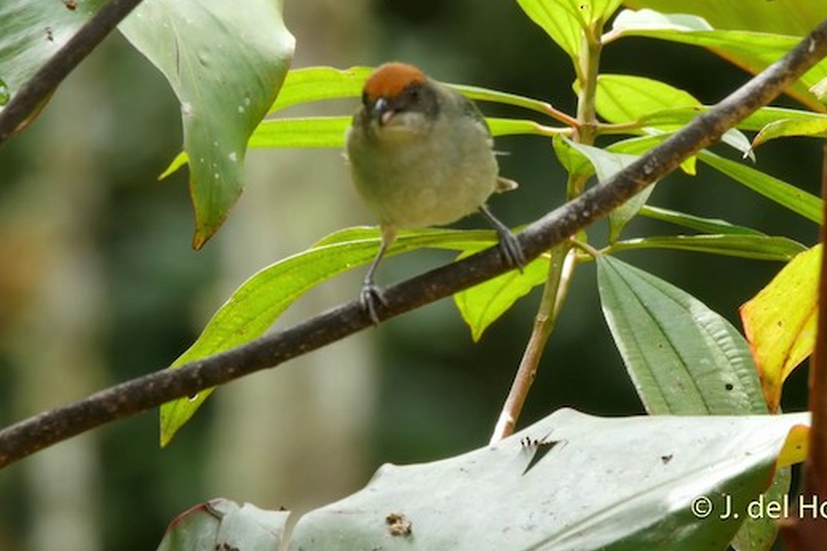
### Give me the direct distance from the spot at pixel column 676, row 379 to the spot at pixel column 692, row 467. Measure in centimeters.
9.5cm or so.

### Give me the direct distance from the green leaf seen at column 288, row 291 to the twig seen at column 561, row 251. Measure in centimeters.
7.1cm or so.

### Give me the direct distance from the yellowing leaf seen at column 783, row 323 to the spot at pixel column 157, row 29. Measure in centimeters.
16.7cm or so.

### Give me the direct distance from the spot at pixel column 642, row 455 to the bird seen at column 422, row 162. Measure in centimeters.
20.4cm or so.

### What's the depth to the twig seen at column 561, row 251? Measure in centimeters.
53.7cm from the camera.

### Please report the distance between the lens and the bird seen at column 422, row 162. Measure in centimeters.
The camera is 62.2cm from the bird seen at column 422, row 162.

